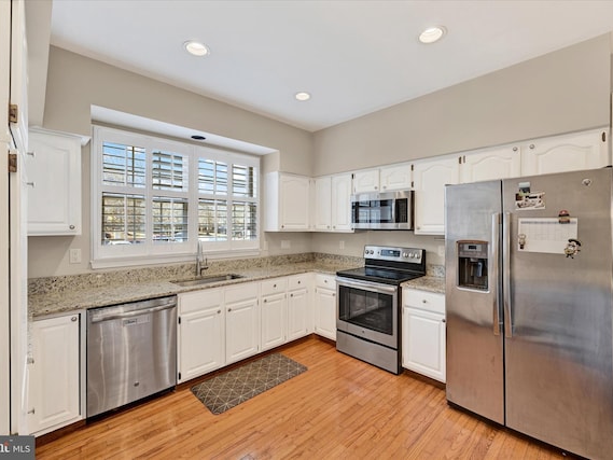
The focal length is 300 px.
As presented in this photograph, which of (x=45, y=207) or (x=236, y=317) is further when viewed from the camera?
(x=236, y=317)

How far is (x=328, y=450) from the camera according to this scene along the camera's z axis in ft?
6.45

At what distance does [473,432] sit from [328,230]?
101 inches

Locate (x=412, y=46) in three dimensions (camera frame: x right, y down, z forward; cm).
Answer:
(79, -137, 224)

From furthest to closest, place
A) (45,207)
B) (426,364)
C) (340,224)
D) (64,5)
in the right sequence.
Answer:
1. (340,224)
2. (426,364)
3. (45,207)
4. (64,5)

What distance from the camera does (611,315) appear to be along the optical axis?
1.75 meters

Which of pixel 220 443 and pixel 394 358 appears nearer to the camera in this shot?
pixel 220 443

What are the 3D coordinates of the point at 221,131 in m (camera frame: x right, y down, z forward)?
(-0.91, -1.05, 3.20)

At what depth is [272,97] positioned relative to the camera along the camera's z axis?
10.2ft

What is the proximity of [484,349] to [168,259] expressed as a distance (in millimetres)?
2978

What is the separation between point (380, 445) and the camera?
201cm

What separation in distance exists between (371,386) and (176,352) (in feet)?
5.81

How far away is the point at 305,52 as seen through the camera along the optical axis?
90.6 inches

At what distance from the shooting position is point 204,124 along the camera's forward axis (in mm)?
3051

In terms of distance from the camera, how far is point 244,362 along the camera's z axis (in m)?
3.15

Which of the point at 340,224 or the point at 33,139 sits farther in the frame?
the point at 340,224

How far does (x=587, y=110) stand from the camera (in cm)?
219

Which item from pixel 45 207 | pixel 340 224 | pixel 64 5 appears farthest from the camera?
pixel 340 224

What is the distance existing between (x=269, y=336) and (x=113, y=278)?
166 cm

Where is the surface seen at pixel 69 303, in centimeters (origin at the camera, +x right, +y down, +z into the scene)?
(-169, 52, 212)

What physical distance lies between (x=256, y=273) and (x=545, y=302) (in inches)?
104

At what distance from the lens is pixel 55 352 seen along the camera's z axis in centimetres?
201

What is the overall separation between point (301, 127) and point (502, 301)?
10.1 feet
